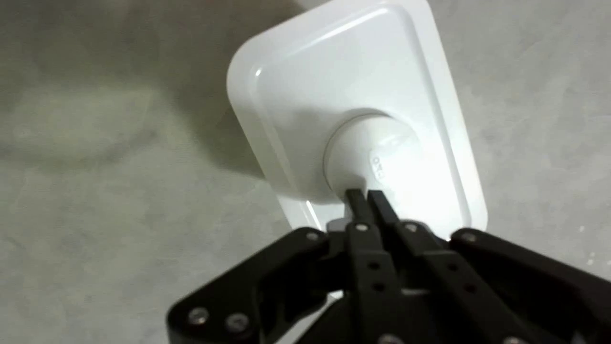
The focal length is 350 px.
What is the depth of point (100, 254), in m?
0.352
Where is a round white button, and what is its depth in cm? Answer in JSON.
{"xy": [367, 143], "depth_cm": 17.4}
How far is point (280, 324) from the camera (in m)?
0.106
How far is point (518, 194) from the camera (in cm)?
39.3
